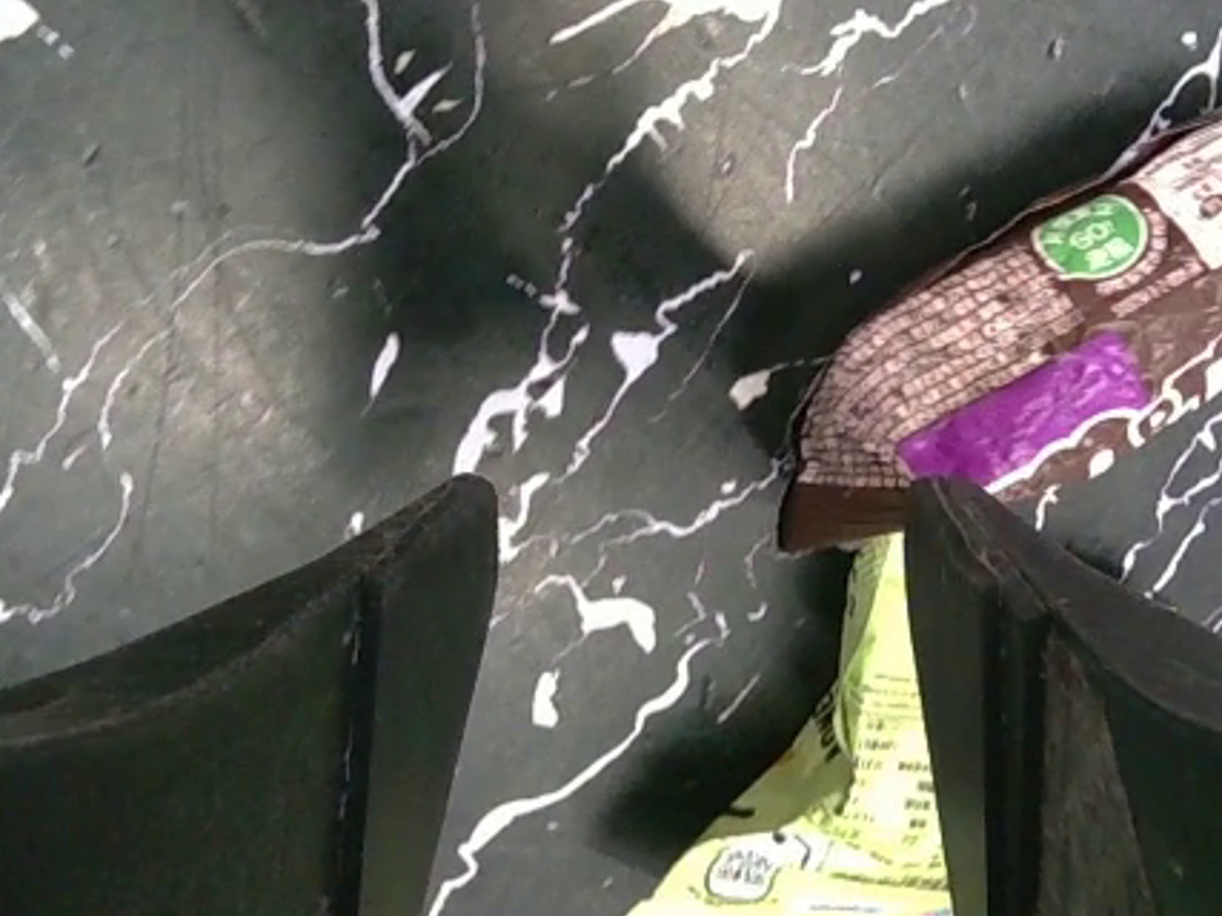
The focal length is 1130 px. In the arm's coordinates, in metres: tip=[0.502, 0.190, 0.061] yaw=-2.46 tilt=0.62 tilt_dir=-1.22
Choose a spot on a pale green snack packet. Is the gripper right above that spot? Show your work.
Pale green snack packet: at (822, 871)
Spot straight below the gripper: (650, 396)
Error right in the image ≈ 0.030 m
Error up in the image ≈ -0.094 m
Image right, in the arm's axes = (cos(yaw), sin(yaw)) = (cos(-2.46), sin(-2.46)) = (-0.777, -0.630)
Image up, in the arm's axes = (-sin(yaw), cos(yaw)) = (0.630, -0.777)
Move = error right · image right + error up · image up = 0.030 · (-0.777, -0.630) + (-0.094) · (0.630, -0.777) = (-0.083, 0.054) m
Target = tip + move = (0.502, 0.190) + (-0.083, 0.054) = (0.419, 0.244) m
Length of the move = √((-0.083)² + 0.054²) = 0.099 m
Lined up (within 0.02 m)? 0.099 ≥ 0.02, so no
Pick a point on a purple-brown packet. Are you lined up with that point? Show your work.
Purple-brown packet: at (1146, 284)
Spot straight below the gripper: (650, 396)
Error right in the image ≈ 0.068 m
Error up in the image ≈ 0.025 m
Image right, in the arm's axes = (cos(yaw), sin(yaw)) = (cos(-2.46), sin(-2.46)) = (-0.777, -0.630)
Image up, in the arm's axes = (-sin(yaw), cos(yaw)) = (0.630, -0.777)
Move = error right · image right + error up · image up = 0.068 · (-0.777, -0.630) + 0.025 · (0.630, -0.777) = (-0.037, -0.062) m
Target = tip + move = (0.502, 0.190) + (-0.037, -0.062) = (0.465, 0.128) m
Length of the move = √((-0.037)² + (-0.062)²) = 0.072 m
Lined up (within 0.02 m)? 0.072 ≥ 0.02, so no
